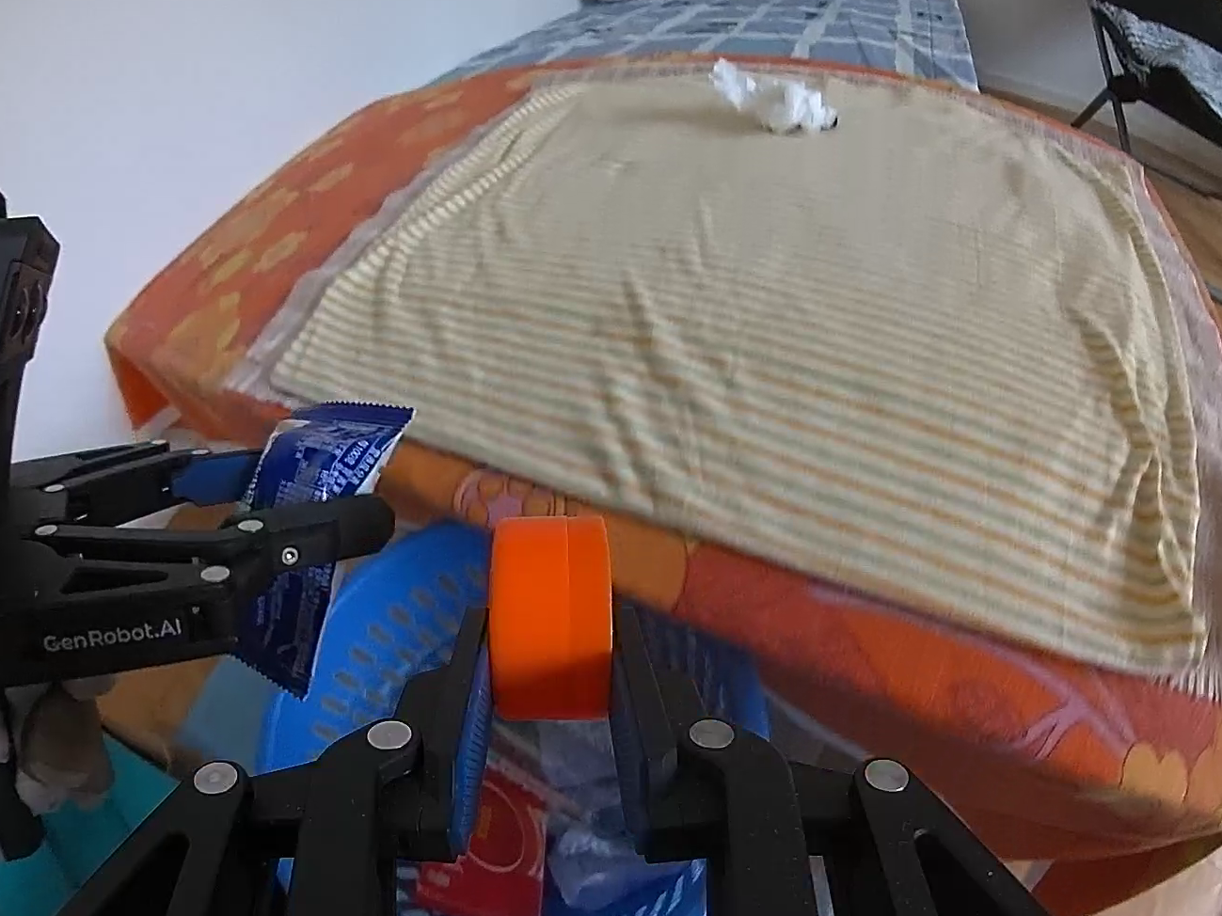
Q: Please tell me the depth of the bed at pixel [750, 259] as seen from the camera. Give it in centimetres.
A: Close to 27.7 cm.
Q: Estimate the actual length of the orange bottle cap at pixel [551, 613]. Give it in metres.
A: I'd say 0.041 m.
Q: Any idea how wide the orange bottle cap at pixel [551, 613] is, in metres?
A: Just about 0.023 m.
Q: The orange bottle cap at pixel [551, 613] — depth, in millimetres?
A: 105 mm.
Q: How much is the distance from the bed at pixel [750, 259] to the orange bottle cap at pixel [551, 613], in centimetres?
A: It's about 24.5 cm.
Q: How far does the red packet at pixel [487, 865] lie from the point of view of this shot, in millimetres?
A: Depth: 287 mm.
